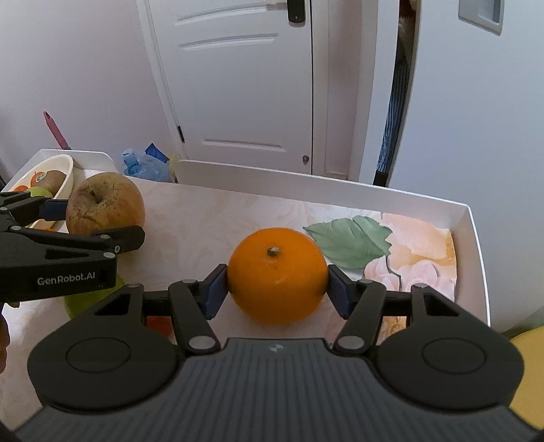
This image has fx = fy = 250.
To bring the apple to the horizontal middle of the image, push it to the right.
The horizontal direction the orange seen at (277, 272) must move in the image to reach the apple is left.
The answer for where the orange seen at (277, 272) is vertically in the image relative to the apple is down.
